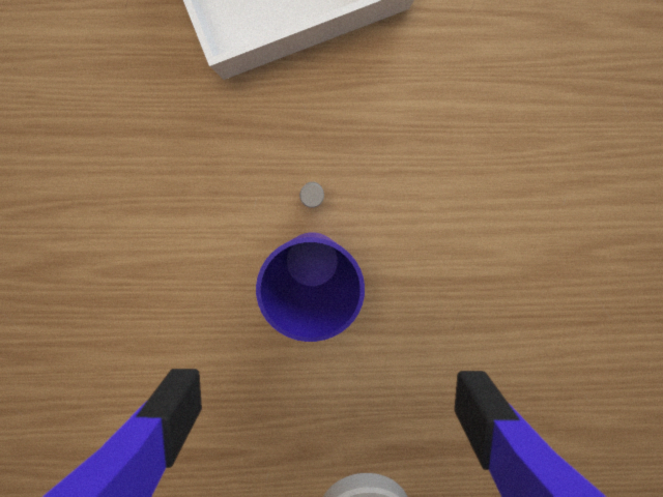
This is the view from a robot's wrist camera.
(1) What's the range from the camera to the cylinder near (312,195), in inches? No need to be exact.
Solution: 11 inches
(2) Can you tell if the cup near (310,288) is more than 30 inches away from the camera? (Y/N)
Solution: N
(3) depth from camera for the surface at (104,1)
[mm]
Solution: 290 millimetres
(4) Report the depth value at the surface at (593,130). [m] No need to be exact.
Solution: 0.32 metres
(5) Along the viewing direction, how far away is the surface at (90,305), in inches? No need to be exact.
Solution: 13 inches
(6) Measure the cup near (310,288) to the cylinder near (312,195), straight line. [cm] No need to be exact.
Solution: 8 centimetres
